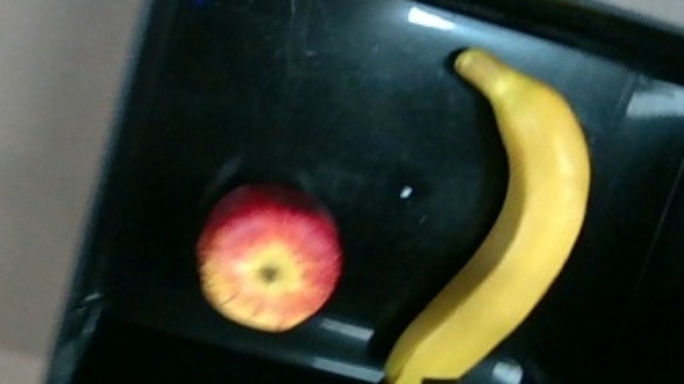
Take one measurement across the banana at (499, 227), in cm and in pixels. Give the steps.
Actual size ≈ 15.7 cm
Edges: (467, 369), (533, 79)
Size in the image = √((533 - 467)² + (369 - 79)²) = 297 px
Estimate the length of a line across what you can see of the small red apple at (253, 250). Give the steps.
Actual size ≈ 6.9 cm
Edges: (202, 230), (335, 283)
Size in the image = √((335 - 202)² + (283 - 230)²) = 143 px
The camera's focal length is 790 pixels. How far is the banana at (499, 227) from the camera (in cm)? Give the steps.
Depth = focal length · actual size / size in the image = 790 · 15.7 / 297 = 41.8 cm
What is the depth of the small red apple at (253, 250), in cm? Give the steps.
Depth = focal length · actual size / size in the image = 790 · 6.9 / 143 = 38.1 cm
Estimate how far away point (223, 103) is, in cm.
42.9
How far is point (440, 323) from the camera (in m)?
0.419
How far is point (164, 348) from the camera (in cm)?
43.4
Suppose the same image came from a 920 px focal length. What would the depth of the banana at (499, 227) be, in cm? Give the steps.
Depth = focal length · actual size / size in the image = 920 · 15.7 / 297 = 48.6 cm
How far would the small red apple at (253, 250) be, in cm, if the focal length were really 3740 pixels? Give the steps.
Depth = focal length · actual size / size in the image = 3740 · 6.9 / 143 = 180.5 cm
